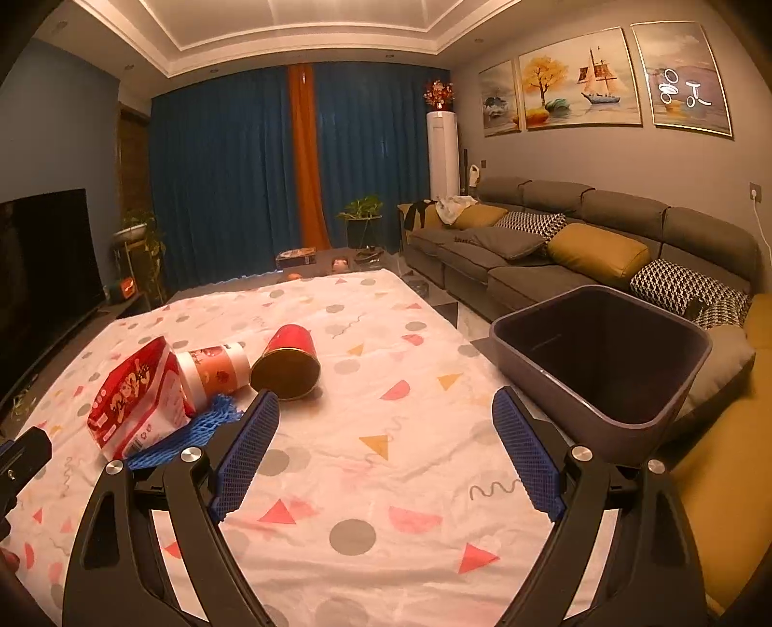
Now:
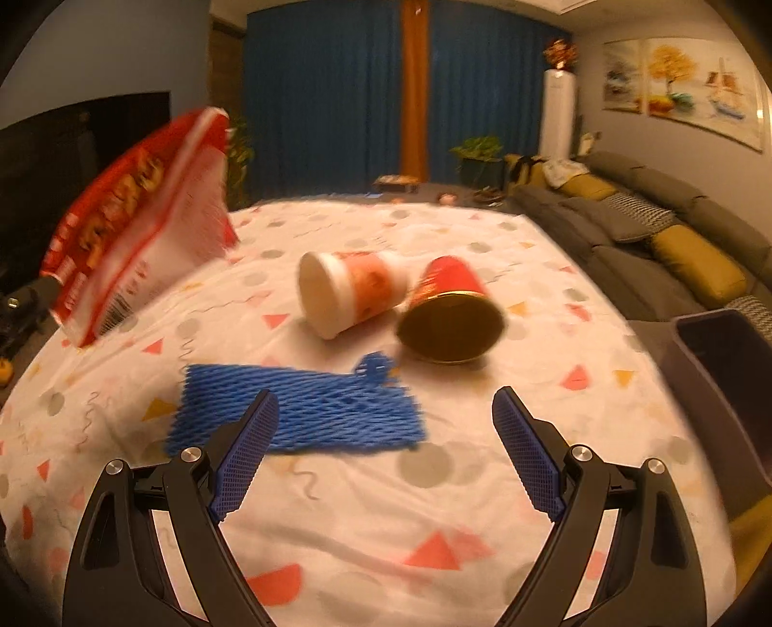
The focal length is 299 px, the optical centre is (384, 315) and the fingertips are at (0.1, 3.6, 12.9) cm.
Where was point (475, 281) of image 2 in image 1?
[305, 339]
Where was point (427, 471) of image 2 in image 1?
[272, 466]
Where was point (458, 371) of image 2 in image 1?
[299, 403]
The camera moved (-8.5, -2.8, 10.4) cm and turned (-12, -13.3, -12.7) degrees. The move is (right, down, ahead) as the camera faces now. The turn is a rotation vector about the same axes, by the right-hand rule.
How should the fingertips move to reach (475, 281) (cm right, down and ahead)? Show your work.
Same point in image 1: (305, 339)
Lens distortion: too large to triangulate
Estimated depth ≈ 22.0 cm
Right of the camera ≈ 7.0 cm
Down from the camera ≈ -2.6 cm
Offset = (right, down, depth) − fingertips = (7.0, -2.6, 22.0) − (0.1, 3.6, 12.9) = (6.9, -6.2, 9.1) cm
Would closing now pinch that exact spot? no
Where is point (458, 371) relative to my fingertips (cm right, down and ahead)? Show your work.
Same point in image 1: (299, 403)
Lens distortion: too large to triangulate
Estimated depth ≈ 21.9 cm
Right of the camera ≈ 5.6 cm
Down from the camera ≈ 4.2 cm
Offset = (right, down, depth) − fingertips = (5.6, 4.2, 21.9) − (0.1, 3.6, 12.9) = (5.5, 0.6, 9.0) cm
Would closing now pinch that exact spot? no
